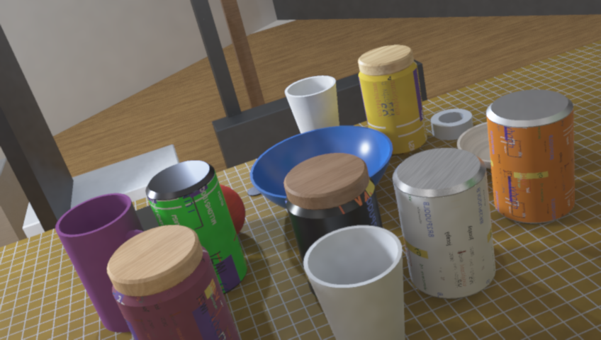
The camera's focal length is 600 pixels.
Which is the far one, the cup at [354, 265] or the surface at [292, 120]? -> Farther: the surface at [292, 120]
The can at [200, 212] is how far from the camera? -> 534 millimeters.
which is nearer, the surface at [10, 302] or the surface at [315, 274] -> The surface at [315, 274], I think.
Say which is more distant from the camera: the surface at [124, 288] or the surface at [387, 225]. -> Probably the surface at [387, 225].
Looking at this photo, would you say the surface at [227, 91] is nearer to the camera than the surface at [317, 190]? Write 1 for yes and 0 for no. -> 0
